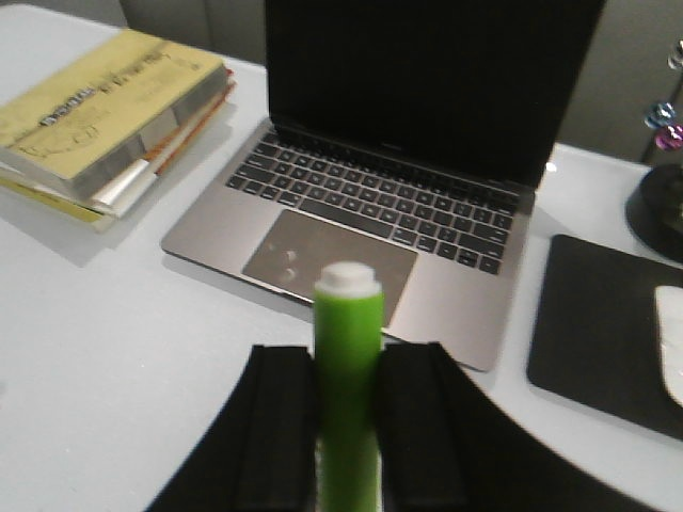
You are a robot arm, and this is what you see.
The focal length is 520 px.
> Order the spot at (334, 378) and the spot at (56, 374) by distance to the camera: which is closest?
spot at (334, 378)
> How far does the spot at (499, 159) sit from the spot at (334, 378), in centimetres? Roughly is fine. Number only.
45
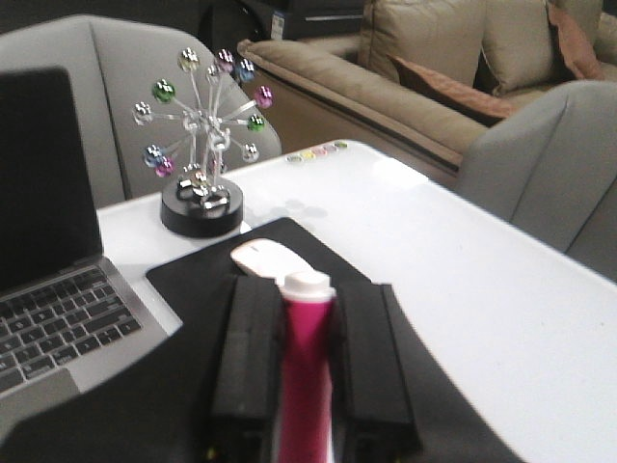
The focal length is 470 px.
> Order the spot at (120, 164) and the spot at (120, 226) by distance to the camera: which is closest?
spot at (120, 226)
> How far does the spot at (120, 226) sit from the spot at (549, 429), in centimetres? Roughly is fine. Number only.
51
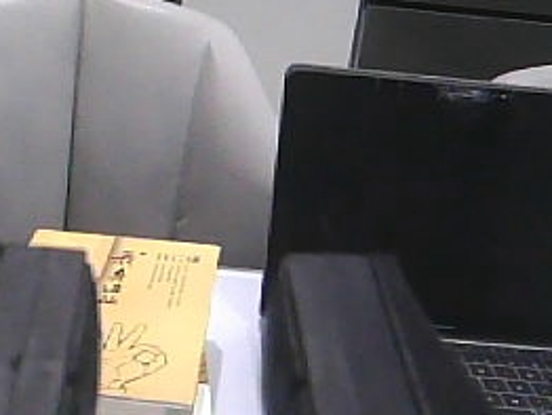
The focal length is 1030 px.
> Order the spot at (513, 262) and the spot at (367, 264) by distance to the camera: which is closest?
spot at (367, 264)
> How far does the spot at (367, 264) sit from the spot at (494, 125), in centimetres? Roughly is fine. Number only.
74
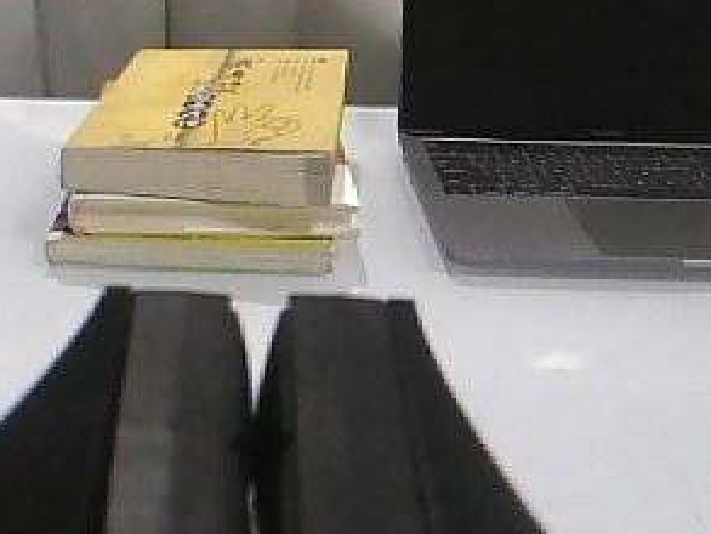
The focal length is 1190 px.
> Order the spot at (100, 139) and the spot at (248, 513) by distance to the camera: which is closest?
spot at (248, 513)
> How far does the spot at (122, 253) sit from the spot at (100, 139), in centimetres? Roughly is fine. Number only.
6
